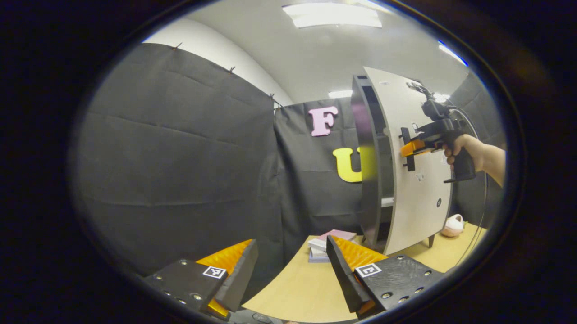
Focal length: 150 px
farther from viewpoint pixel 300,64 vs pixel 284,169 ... Pixel 300,64.
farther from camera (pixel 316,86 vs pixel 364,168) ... Pixel 316,86.
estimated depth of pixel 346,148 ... 1094 mm.
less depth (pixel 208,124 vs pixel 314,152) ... Pixel 208,124.
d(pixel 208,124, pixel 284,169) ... 731 mm.
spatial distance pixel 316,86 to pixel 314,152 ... 2331 mm.
